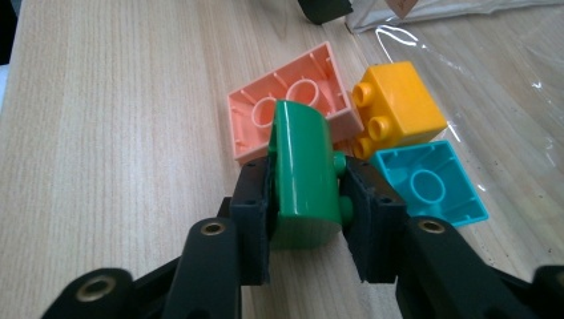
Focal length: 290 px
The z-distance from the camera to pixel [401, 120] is 10.1 centimeters.
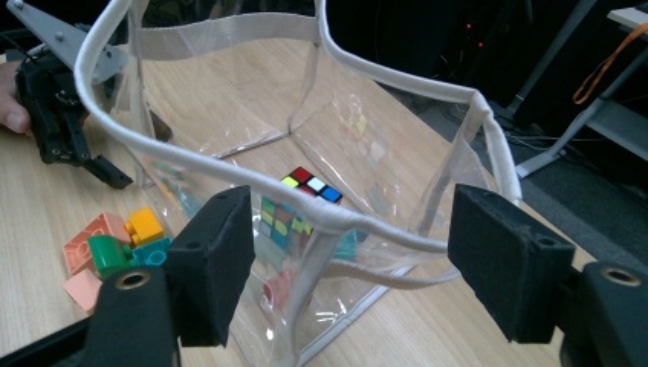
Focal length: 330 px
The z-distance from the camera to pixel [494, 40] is 141.6 centimeters.
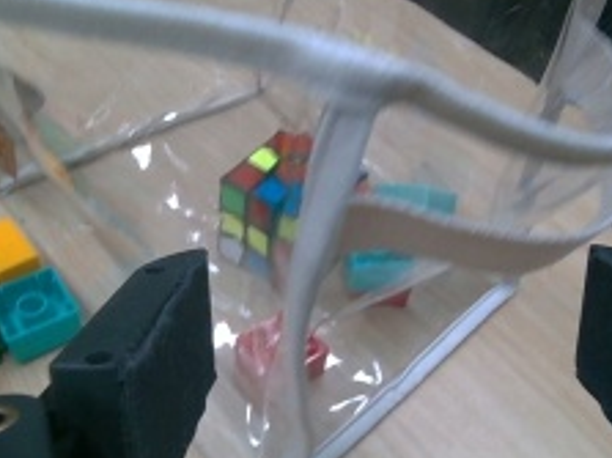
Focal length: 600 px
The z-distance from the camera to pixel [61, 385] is 6.7 centimeters.
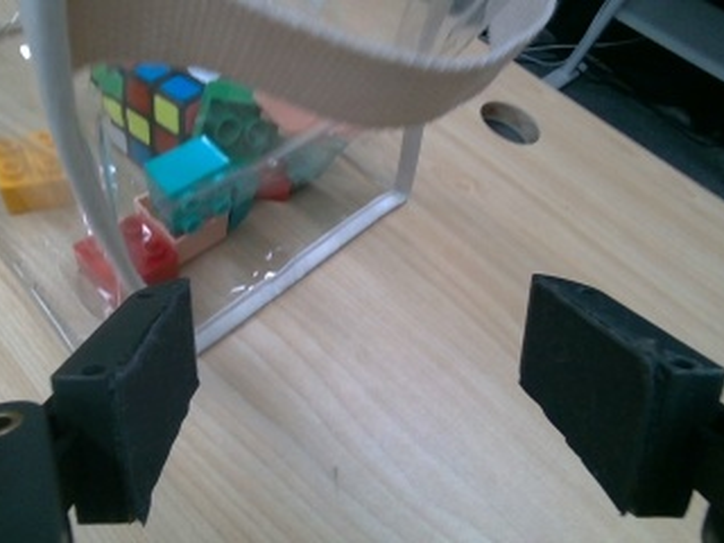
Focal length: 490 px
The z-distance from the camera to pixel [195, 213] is 20.8 centimeters.
